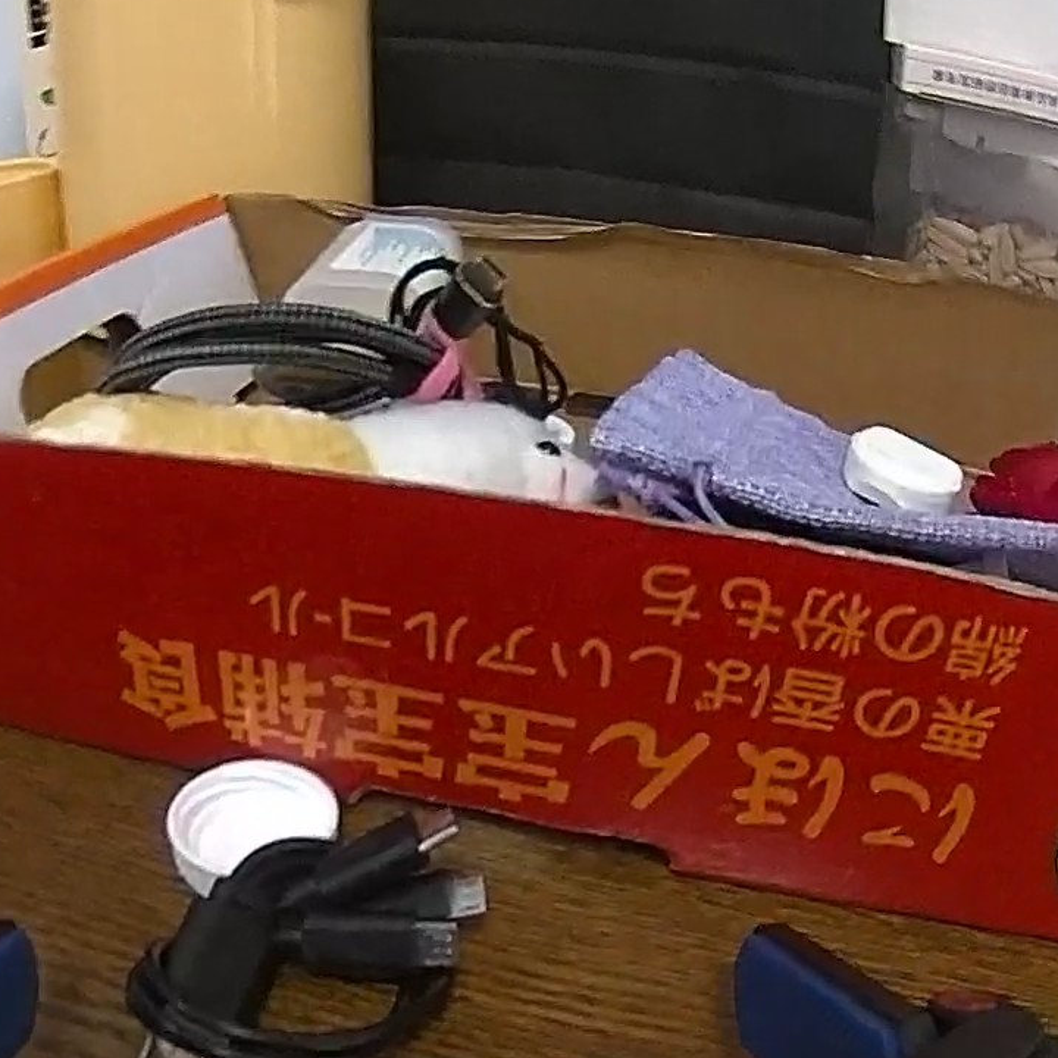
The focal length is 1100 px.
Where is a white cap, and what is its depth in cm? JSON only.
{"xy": [252, 820], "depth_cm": 19.0}
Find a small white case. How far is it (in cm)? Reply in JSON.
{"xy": [905, 468], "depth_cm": 22.6}
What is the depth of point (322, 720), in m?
0.19
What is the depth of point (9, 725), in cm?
22.5
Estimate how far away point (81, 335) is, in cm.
30.0
